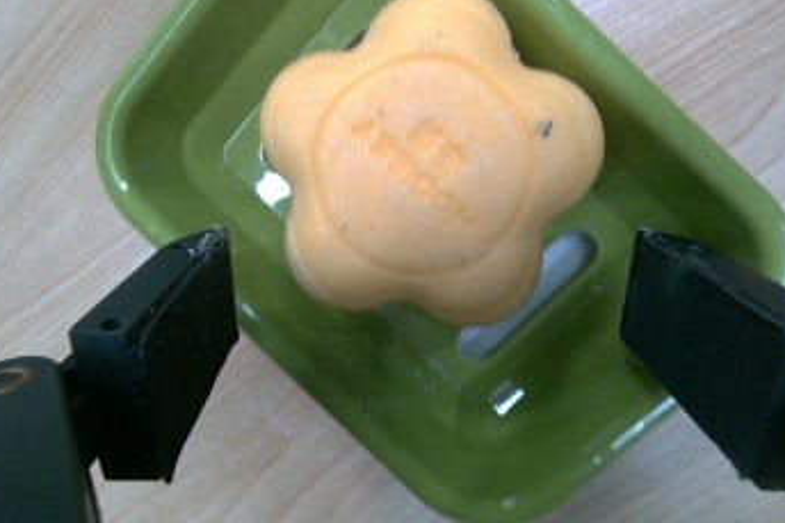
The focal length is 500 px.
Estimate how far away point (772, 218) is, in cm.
9.1
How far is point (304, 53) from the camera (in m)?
0.119
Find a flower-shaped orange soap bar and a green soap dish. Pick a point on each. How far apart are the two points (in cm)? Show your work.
Flower-shaped orange soap bar: pixel (434, 142), depth ≈ 8.2 cm
Green soap dish: pixel (494, 428), depth ≈ 12.7 cm
Gap across the image ≈ 6.7 cm
Depth gap = 12.7 - 8.2 = 4.5 cm
Straight-line distance = √(gap across the image² + depth gap²) = √(6.7² + 4.5²) = 8.1 cm
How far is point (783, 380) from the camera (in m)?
0.061
